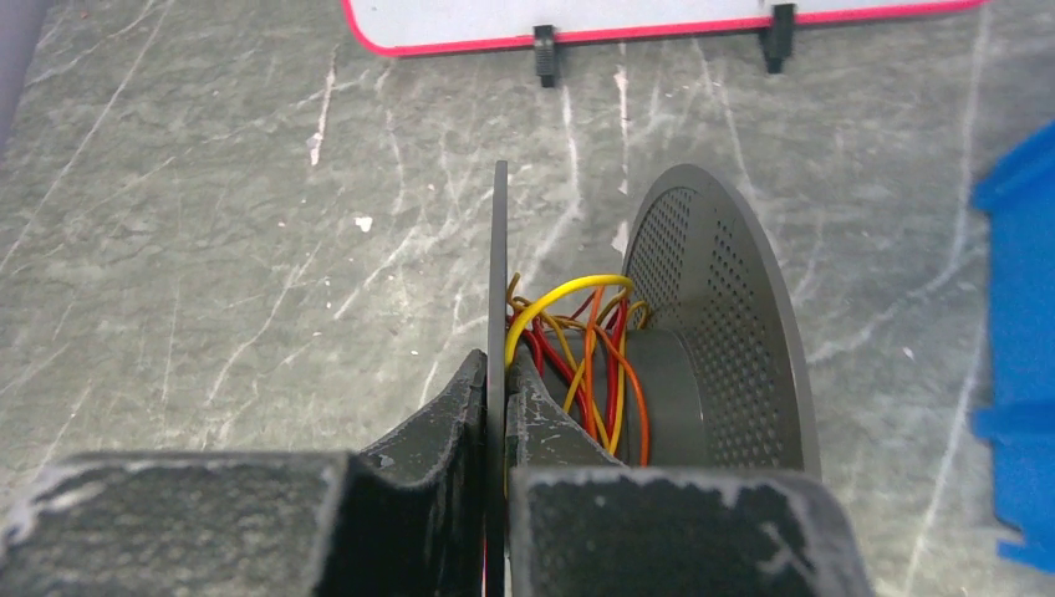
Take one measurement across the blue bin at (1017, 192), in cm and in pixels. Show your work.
True size ≈ 21.2 cm
Edges: (1014, 149), (1014, 560)
Size in pixels = 560 - 149 = 411 px
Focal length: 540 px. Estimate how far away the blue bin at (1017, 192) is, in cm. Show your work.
Distance from the camera = focal length × true size / size in pixels = 540 × 21.2 / 411 = 27.9 cm
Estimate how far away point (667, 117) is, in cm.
36.7
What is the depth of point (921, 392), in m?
0.303
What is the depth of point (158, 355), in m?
0.373
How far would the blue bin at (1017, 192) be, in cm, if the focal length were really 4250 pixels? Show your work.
Distance from the camera = focal length × true size / size in pixels = 4250 × 21.2 / 411 = 219.2 cm
